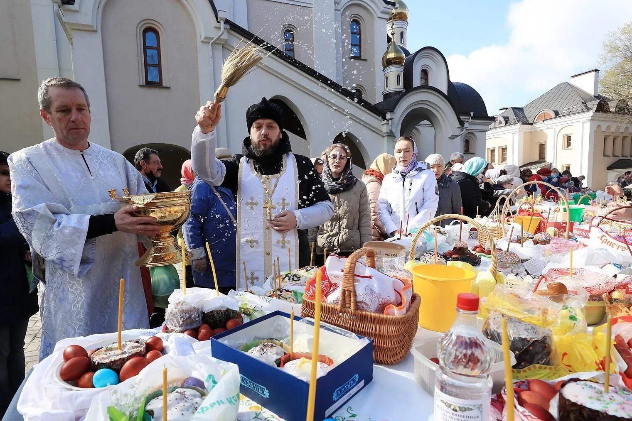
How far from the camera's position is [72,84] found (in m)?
1.80

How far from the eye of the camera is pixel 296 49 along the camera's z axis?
48.5 ft

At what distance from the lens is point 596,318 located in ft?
5.14

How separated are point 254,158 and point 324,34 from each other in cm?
1398

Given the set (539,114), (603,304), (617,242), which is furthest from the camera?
(539,114)

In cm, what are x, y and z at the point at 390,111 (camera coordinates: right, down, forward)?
(246, -324, 1155)

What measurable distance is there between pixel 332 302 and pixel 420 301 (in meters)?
0.35

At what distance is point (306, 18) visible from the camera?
1486 cm

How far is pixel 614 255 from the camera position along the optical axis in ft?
7.35

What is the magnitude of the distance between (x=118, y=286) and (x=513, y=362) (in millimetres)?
2049

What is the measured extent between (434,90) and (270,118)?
12.4m

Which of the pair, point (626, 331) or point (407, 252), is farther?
point (407, 252)

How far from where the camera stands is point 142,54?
9867 millimetres

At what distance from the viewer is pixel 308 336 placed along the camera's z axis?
1.23 meters

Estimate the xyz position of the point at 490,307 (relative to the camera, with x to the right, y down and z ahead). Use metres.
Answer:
(0.65, 0.36, 1.30)

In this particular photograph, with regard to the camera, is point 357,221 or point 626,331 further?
point 357,221

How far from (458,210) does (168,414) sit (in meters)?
4.75

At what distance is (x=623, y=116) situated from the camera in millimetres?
23609

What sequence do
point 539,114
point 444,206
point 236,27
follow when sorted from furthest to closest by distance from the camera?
point 539,114
point 236,27
point 444,206

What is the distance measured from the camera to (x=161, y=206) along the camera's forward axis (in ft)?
5.41

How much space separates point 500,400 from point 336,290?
0.64 m

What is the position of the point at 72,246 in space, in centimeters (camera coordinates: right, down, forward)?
(-119, 18, 171)
